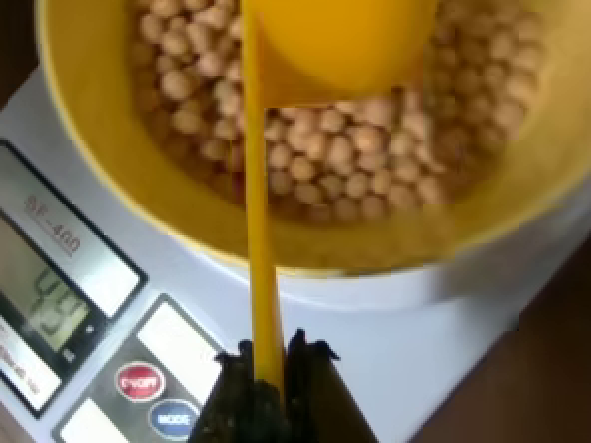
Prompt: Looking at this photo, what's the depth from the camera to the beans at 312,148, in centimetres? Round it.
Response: 15 centimetres.

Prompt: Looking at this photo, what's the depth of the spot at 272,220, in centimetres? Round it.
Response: 14 centimetres.

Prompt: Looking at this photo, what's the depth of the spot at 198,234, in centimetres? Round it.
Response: 12 centimetres.

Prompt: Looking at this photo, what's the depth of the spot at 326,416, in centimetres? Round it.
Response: 7 centimetres.

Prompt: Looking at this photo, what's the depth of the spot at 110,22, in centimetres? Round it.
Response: 14 centimetres.

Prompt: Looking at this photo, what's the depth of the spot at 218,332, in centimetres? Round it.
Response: 18 centimetres.

